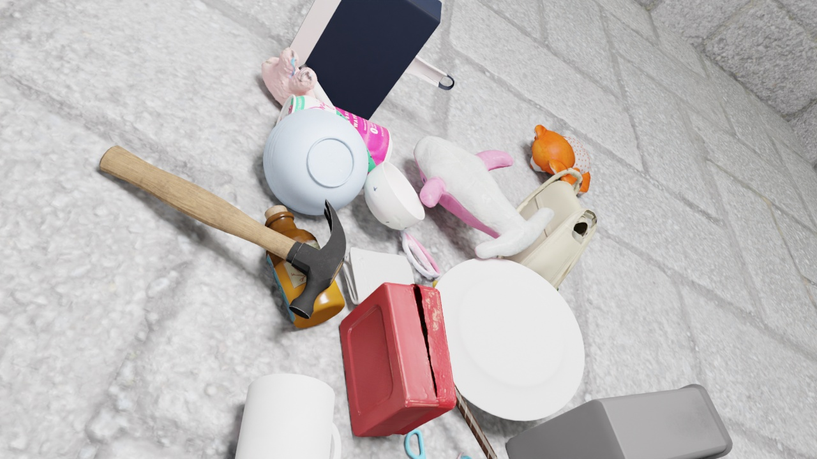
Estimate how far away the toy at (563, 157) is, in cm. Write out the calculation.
Endpoints: (531, 146), (590, 176)
Physical span ≈ 14.4 cm
Span in the image = sqrt((590 - 531)^2 + (176 - 146)^2) = 66 px
Focal length ≈ 590 px
Distance = focal length * physical span / span in the image = 590 * 14.4 / 66 = 128.7 cm
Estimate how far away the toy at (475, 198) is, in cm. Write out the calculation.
Endpoints: (420, 139), (529, 246)
Physical span ≈ 25.0 cm
Span in the image = sqrt((529 - 420)^2 + (246 - 139)^2) = 153 px
Distance = focal length * physical span / span in the image = 590 * 25.0 / 153 = 96.4 cm
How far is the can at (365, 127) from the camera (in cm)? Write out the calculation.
Endpoints: (286, 100), (388, 157)
Physical span ≈ 17.8 cm
Span in the image = sqrt((388 - 286)^2 + (157 - 100)^2) = 117 px
Distance = focal length * physical span / span in the image = 590 * 17.8 / 117 = 89.8 cm
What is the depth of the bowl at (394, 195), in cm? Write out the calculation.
Endpoints: (376, 165), (410, 226)
Physical span ≈ 10.4 cm
Span in the image = sqrt((410 - 376)^2 + (226 - 165)^2) = 70 px
Distance = focal length * physical span / span in the image = 590 * 10.4 / 70 = 87.7 cm
